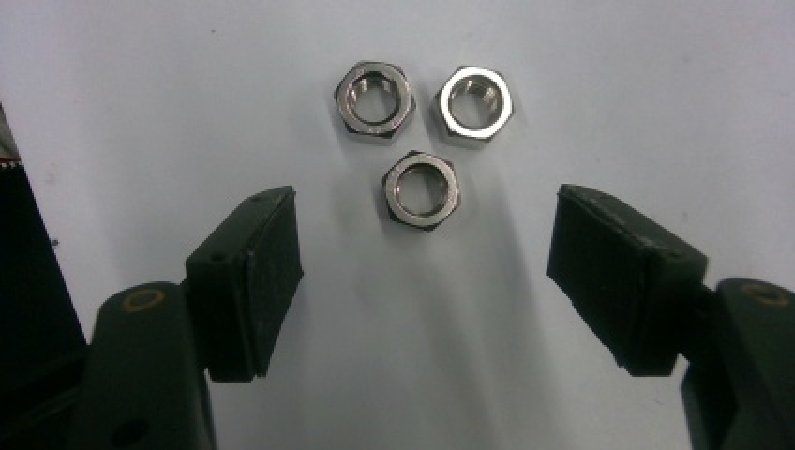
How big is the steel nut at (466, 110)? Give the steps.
Actual size ~ 2.3 cm
Edge pixels: (443, 135), (501, 76)
Size in pixels = sqrt((501 - 443)**2 + (135 - 76)**2) = 83 px
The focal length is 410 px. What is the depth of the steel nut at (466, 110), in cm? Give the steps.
Distance = focal length * actual size / size in pixels = 410 * 2.3 / 83 = 11.4 cm
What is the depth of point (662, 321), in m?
0.071
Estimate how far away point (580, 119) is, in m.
0.125
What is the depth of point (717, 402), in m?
0.060
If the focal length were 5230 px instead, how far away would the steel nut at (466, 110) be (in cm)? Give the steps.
Distance = focal length * actual size / size in pixels = 5230 * 2.3 / 83 = 144.9 cm
